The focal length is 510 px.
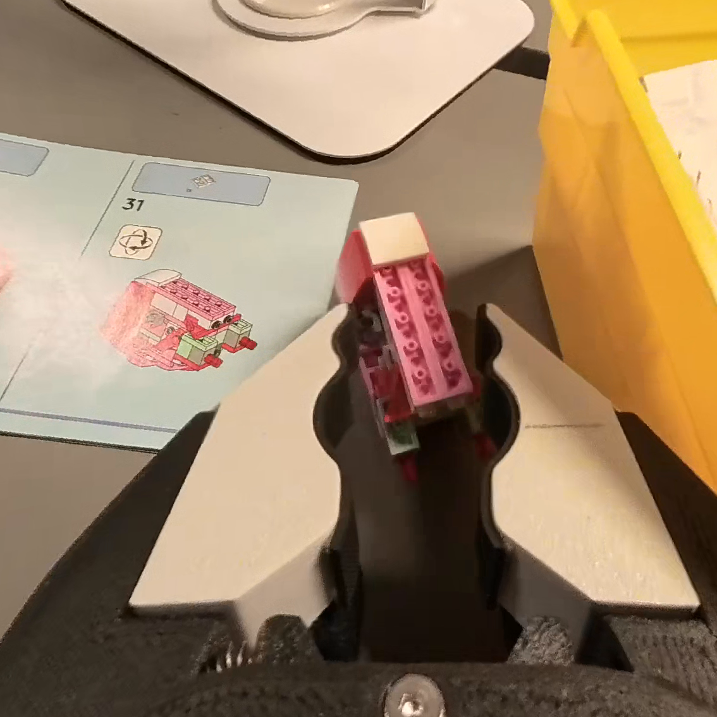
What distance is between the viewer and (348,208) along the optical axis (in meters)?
0.212

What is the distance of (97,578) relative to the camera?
71 mm

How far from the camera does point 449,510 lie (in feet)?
0.501

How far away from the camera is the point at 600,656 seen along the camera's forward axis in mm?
62

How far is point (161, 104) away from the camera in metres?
0.249

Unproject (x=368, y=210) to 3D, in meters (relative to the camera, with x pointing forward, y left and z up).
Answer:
(0.212, -0.006, 0.062)

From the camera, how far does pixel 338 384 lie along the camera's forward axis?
10.5 cm

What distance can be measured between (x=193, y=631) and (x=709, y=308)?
0.081 meters

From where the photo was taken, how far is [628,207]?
9.6 cm

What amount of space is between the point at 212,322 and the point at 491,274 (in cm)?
10.5

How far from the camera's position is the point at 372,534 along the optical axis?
5.96 inches

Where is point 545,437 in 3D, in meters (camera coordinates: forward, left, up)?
(0.085, -0.033, -0.014)

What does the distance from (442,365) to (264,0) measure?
9.48 inches

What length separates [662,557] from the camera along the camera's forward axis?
0.211 ft

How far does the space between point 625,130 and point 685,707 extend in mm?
92

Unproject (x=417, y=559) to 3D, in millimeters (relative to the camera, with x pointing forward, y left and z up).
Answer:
(147, -18, -58)

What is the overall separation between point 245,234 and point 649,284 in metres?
0.158

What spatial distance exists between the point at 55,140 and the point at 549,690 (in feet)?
0.893
